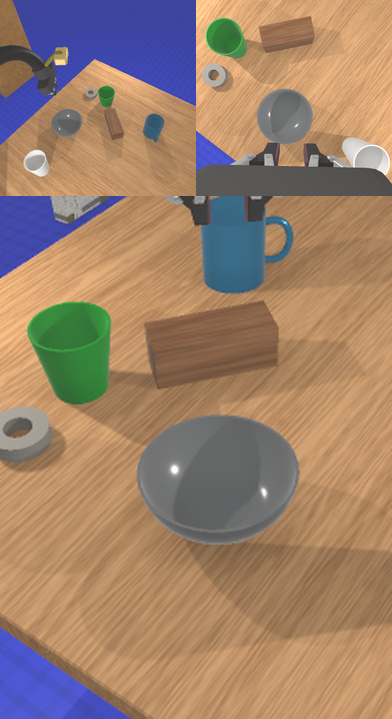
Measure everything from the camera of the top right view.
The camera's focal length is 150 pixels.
- How far is the cup at pixel (366, 154) displaced sideways from the gripper fingers (m)? A rough figure will do.
= 0.21 to the right
- How much more must the gripper move forward for its fingers to be level with the cup at pixel (366, 154) (m)? A rough figure will do. Digits only.
= 0.25
- vertical distance from gripper axis to the block (tool frame) (m)? A rough figure will do.
= 0.15 up
- In which direction and by how much should the end effector translate sideways to align with the roll of tape (m)? A rough figure will do.
= 0.25 to the left
- Please say if the block is on the left or right of the tool.
= left
- In the approach direction, what's the distance between the fingertips and the block (m)? A rough figure will do. Digits only.
= 0.30
- Robot, how far forward along the tool axis is the roll of tape from your fingertips (m)? A rough figure will do. Digits only.
= 0.31
